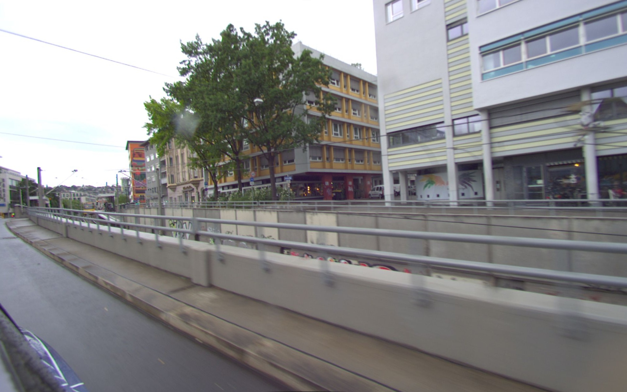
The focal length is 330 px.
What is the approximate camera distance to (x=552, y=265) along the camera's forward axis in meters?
8.81

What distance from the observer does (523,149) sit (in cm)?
1881

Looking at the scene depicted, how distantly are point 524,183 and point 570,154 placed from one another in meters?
2.64

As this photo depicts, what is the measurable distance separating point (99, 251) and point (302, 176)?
34.5 meters

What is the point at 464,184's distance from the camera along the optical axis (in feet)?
79.1

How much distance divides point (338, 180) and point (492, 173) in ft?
104

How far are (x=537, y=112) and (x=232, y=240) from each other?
62.2ft

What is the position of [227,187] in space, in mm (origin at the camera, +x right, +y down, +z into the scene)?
(-13347, -1159, 53463)

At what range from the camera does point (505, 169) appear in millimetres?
22392

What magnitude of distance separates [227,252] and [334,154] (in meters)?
25.2

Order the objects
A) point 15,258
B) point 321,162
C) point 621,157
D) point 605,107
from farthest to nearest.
point 321,162, point 605,107, point 621,157, point 15,258

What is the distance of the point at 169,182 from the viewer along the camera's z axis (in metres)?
70.5

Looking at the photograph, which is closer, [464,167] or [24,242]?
[24,242]

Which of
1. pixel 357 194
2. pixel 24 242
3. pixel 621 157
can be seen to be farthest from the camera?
pixel 357 194

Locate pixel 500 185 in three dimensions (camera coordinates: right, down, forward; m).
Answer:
(13.35, -0.66, 22.70)

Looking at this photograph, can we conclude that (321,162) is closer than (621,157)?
No

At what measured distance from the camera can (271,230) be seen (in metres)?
16.9

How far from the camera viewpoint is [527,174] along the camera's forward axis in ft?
63.9

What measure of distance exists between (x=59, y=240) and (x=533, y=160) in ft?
77.5

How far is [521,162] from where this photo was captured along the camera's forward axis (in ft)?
64.4

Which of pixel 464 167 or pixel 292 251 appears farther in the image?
pixel 464 167

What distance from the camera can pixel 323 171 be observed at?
39.6 metres

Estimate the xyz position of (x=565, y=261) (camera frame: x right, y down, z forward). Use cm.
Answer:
(681, 172, 863)
